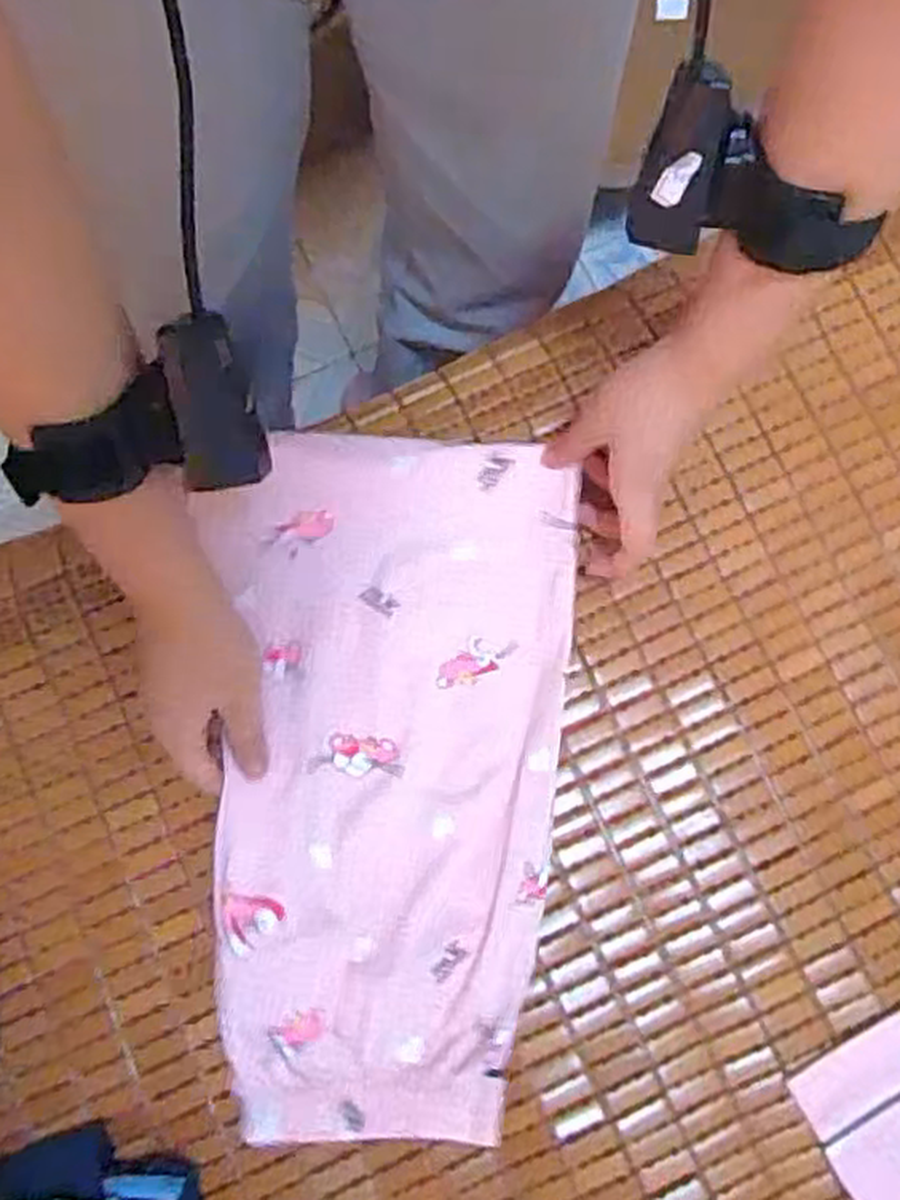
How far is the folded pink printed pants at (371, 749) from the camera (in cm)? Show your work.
Edges: (385, 438), (371, 1139)
Real size ≈ 38.4 cm
Apparent size = √((385 - 371)² + (1139 - 438)²) = 701 px
Focal length ≈ 940 px
Distance = focal length · real size / apparent size = 940 · 38.4 / 701 = 51.5 cm
